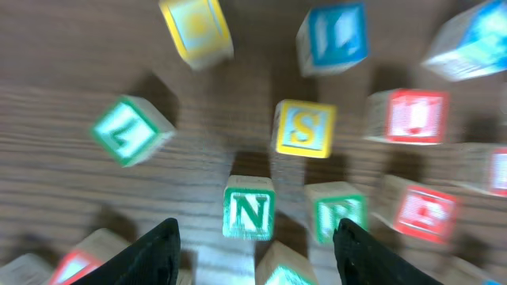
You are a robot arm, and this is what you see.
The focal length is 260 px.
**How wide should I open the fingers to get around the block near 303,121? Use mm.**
roughly 33 mm

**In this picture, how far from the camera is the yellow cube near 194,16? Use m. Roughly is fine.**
Its depth is about 0.14 m.

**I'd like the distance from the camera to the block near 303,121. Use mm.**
146 mm.

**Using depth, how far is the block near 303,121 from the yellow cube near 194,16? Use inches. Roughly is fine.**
Approximately 3 in.

